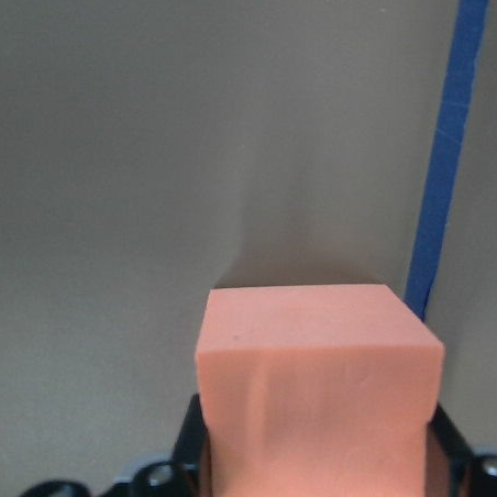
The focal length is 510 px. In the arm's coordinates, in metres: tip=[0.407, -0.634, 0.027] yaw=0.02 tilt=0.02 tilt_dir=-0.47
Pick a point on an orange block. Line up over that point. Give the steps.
Orange block: at (318, 376)
Spot straight below the gripper: (310, 418)
Gap right in the picture ≈ 0.000 m
Gap up in the picture ≈ 0.025 m
Picture right, in the arm's axes = (cos(yaw), sin(yaw)) = (cos(0.02), sin(0.02)) = (1.000, 0.020)
Picture up, in the arm's axes = (-sin(yaw), cos(yaw)) = (-0.020, 1.000)
Move = gap right × picture right + gap up × picture up = 0.000 × (1.000, 0.020) + 0.025 × (-0.020, 1.000) = (-0.001, 0.025) m
Target = tip + move = (0.407, -0.634) + (-0.001, 0.025) = (0.406, -0.609) m
Length of the move = √((-0.001)² + 0.025²) = 0.025 m
Lined up already (within 0.02 m)? 0.025 ≥ 0.02, so no
